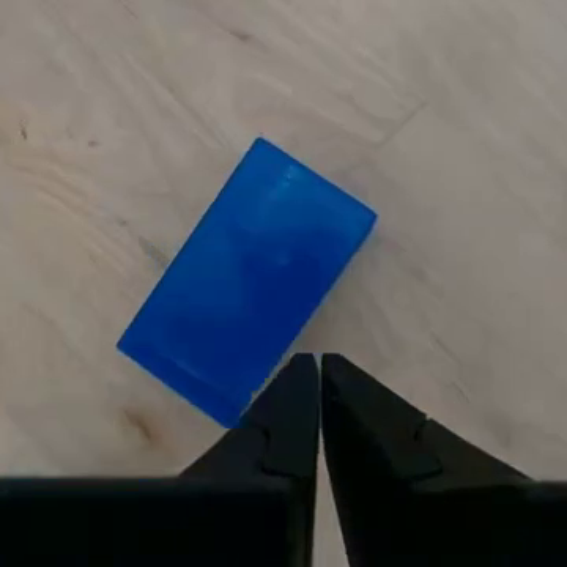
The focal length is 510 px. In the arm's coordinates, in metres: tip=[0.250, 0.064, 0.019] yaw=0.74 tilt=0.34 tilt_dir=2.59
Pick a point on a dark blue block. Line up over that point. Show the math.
Dark blue block: pixel (246, 281)
Spot straight below the gripper: (315, 356)
Error right in the picture ~ -0.016 m
Error up in the picture ~ 0.020 m
Picture right, in the arm's axes = (cos(yaw), sin(yaw)) = (cos(0.74), sin(0.74)) = (0.738, 0.674)
Picture up, in the arm's axes = (-sin(yaw), cos(yaw)) = (-0.674, 0.738)
Move = error right * picture right + error up * picture up = -0.016 * (0.738, 0.674) + 0.020 * (-0.674, 0.738) = (-0.025, 0.004) m
New position = tip + move = (0.250, 0.064) + (-0.025, 0.004) = (0.225, 0.068) m
Distance to move = sqrt((-0.025)**2 + 0.004**2) = 0.025 m
Lined up before the move (within 0.02 m)? 0.025 >= 0.02, so no
